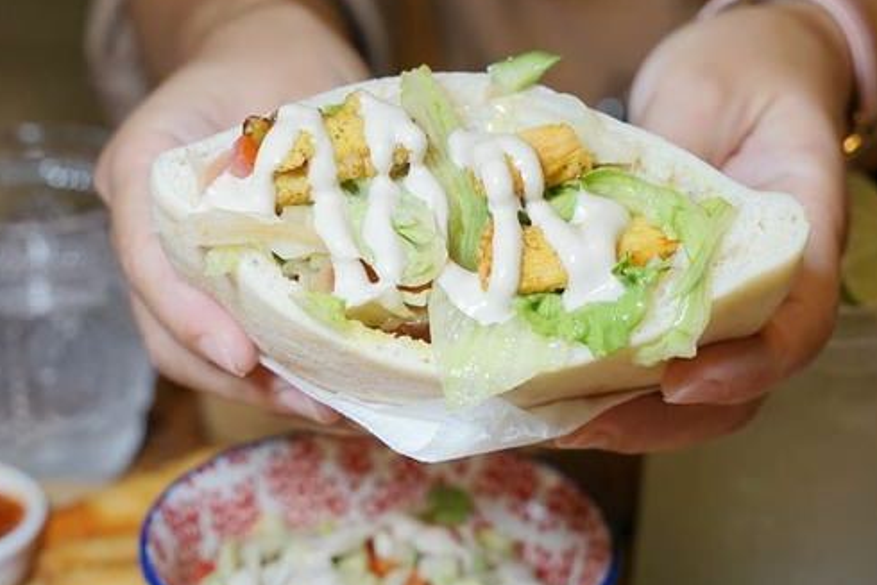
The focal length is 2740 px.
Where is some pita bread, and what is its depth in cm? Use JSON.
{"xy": [408, 360], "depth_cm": 62.5}
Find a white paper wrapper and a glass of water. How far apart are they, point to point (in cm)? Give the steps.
White paper wrapper: at (457, 426), depth: about 63.7 cm
Glass of water: at (18, 301), depth: about 89.1 cm
Difference across the image: about 14.3 cm
Depth difference = 89.1 - 63.7 = 25.4 cm
Straight-line distance = sqrt(difference across the image^2 + depth difference^2) = sqrt(14.3^2 + 25.4^2) = 29.1 cm
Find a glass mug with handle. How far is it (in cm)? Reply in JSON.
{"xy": [827, 525], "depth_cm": 75.1}
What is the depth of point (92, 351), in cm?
89.9
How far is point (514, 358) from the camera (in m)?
0.62
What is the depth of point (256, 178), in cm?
64.0
